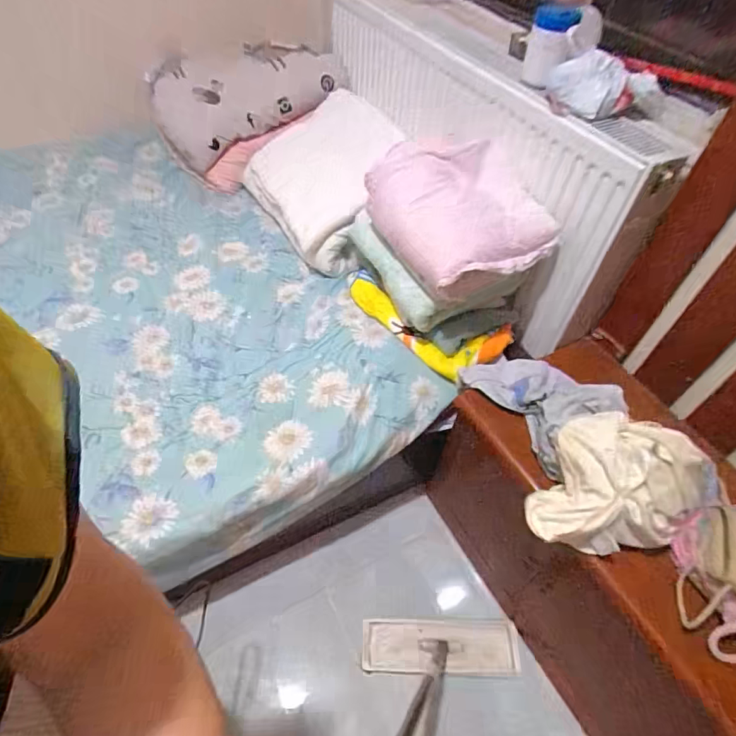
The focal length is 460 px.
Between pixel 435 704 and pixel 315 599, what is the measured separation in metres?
0.374

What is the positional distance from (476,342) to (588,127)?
1.503 ft

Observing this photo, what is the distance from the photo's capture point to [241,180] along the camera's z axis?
1.479 metres

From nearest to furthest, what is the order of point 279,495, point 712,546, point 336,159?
point 712,546 → point 279,495 → point 336,159

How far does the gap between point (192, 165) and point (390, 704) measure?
1.625 metres

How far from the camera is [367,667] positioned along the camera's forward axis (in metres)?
1.077

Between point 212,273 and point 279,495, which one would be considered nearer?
point 279,495

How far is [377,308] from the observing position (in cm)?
116.0

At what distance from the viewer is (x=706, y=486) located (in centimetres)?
80.6

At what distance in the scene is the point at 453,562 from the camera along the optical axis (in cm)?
123.0

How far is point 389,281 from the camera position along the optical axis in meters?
1.084

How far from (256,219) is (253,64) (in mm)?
533

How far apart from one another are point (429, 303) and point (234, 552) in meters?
0.665

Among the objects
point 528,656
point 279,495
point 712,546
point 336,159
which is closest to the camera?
point 712,546

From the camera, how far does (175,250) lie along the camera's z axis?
130.7 cm

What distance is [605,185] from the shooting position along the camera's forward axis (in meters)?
0.873

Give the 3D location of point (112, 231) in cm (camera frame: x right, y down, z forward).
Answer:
(-70.9, -37.7, 131.1)

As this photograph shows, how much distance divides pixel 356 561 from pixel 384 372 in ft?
1.830

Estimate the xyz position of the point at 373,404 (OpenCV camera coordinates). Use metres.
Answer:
(0.012, 0.083, 1.029)

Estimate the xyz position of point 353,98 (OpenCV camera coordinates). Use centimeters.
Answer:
(-4.6, -82.3, 145.9)

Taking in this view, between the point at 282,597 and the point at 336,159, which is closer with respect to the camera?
the point at 282,597

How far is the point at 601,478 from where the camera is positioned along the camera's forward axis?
2.351 feet

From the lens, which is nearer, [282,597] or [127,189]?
[282,597]
